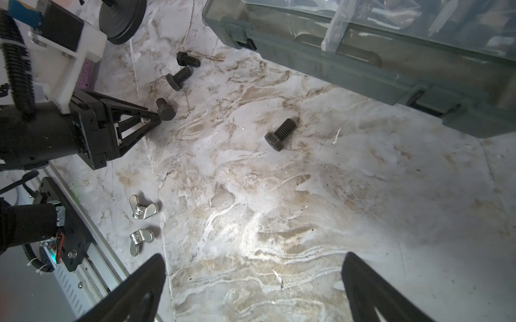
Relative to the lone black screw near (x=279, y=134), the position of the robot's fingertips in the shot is lower.
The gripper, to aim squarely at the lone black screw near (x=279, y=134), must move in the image up.
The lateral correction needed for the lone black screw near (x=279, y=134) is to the right.
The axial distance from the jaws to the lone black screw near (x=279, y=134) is 125 mm.
